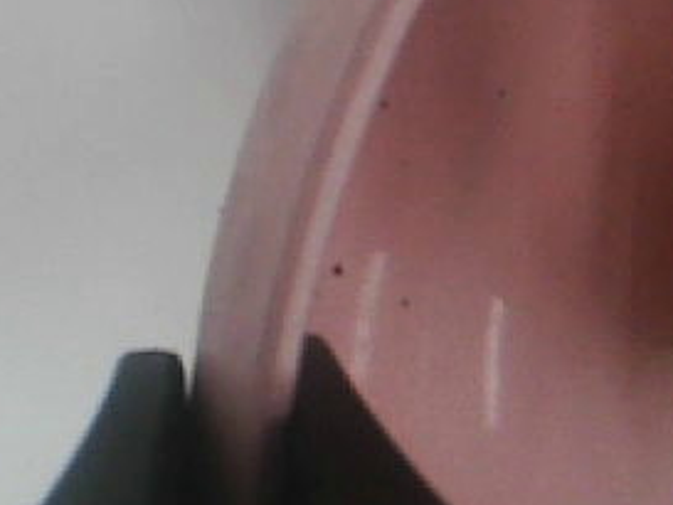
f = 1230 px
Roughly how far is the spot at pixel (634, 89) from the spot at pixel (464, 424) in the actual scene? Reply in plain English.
Roughly 4.3 centimeters in a straight line.
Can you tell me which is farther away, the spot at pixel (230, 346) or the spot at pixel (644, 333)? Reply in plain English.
The spot at pixel (644, 333) is the farther one.
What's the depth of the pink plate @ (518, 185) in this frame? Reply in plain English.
About 13.8 centimeters.
